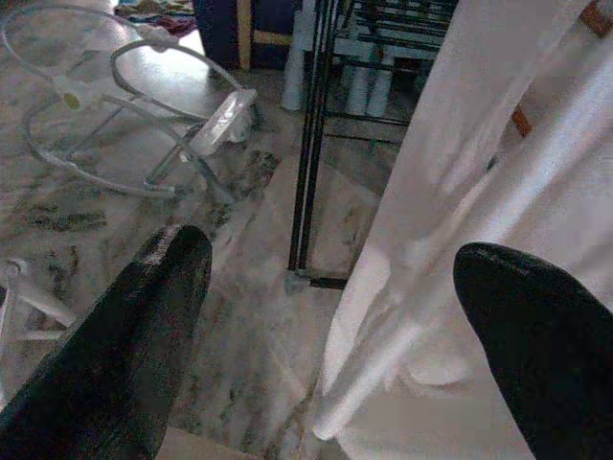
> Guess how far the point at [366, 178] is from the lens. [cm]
113.5 cm
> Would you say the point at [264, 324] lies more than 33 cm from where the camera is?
yes
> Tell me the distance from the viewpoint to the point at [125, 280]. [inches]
2.7 in
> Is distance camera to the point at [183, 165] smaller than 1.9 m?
yes
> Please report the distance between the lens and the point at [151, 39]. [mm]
1021 mm
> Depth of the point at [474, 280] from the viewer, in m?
0.094 m
